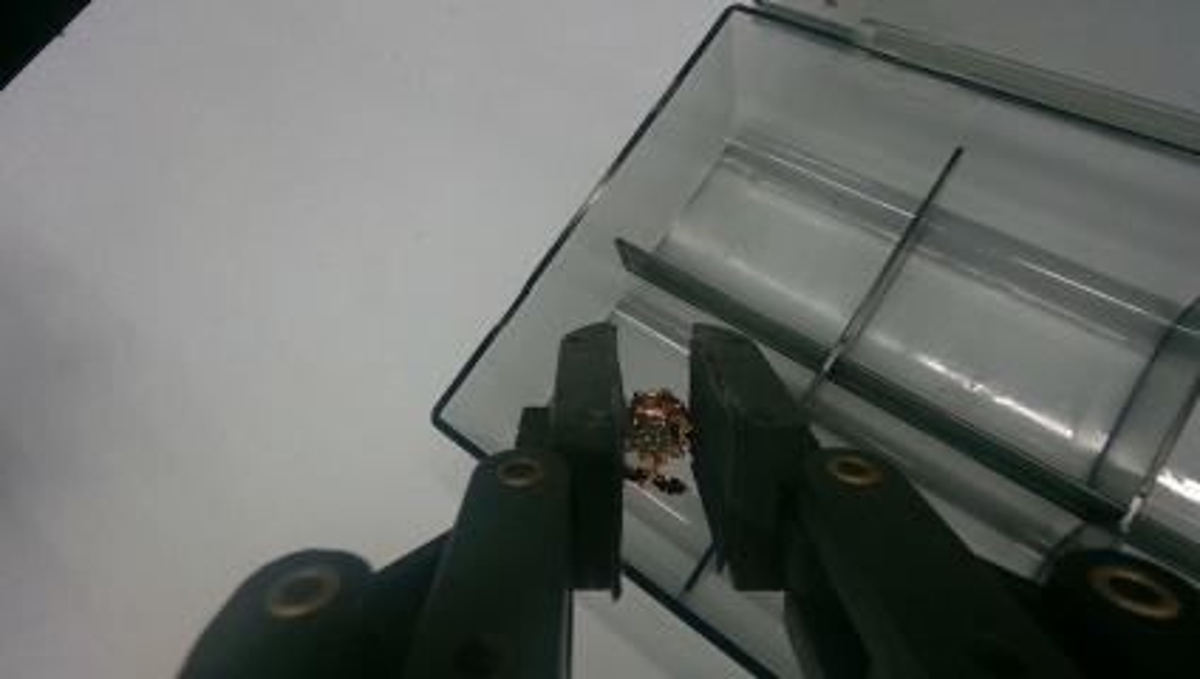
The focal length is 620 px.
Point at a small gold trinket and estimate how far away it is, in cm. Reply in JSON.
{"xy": [655, 431], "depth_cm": 9.5}
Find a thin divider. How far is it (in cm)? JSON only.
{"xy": [907, 241], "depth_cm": 14.5}
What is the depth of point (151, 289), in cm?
22.8
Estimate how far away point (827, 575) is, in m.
0.061
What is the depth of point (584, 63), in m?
0.210
